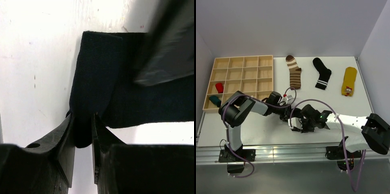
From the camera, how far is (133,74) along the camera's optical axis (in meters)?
0.14

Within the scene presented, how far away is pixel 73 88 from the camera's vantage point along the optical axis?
13.1cm

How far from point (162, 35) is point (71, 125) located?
8.2cm

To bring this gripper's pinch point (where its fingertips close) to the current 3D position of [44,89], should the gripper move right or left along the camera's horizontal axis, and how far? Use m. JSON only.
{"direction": "left", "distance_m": 0.036}

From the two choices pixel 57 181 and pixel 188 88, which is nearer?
pixel 57 181

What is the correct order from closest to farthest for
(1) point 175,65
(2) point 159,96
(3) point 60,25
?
(1) point 175,65, (3) point 60,25, (2) point 159,96

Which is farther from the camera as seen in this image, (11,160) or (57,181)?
(57,181)

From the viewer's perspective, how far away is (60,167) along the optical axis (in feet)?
0.23

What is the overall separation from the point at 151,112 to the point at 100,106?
0.183 ft

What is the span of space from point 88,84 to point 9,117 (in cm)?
8.4

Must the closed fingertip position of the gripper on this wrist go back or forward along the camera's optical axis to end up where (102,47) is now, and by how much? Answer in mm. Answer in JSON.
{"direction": "back", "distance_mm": 25}

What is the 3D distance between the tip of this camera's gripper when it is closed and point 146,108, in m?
0.06

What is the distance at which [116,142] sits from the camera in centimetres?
8.1

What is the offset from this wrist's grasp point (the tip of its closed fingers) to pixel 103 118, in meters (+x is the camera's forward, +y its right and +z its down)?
(0.003, 0.018, 0.003)

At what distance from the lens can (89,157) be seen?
176 mm

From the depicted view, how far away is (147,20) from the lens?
0.14 metres

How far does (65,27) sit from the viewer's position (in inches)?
5.06

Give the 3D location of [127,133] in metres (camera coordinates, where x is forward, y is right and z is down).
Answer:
(0.172, 0.032, 0.040)

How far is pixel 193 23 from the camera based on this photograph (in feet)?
0.27

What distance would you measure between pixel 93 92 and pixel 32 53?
6.2 cm

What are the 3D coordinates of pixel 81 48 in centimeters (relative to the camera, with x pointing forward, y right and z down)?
(12.4, -1.2, -3.8)

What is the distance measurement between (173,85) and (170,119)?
3.6 cm

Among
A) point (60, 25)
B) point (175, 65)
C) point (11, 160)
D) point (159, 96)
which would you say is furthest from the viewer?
point (159, 96)

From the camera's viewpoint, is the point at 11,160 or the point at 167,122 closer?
the point at 11,160

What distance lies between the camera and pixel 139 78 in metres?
0.12

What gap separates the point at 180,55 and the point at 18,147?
3.95 inches

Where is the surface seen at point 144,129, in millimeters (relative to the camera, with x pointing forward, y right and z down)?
(173, 50, 34)
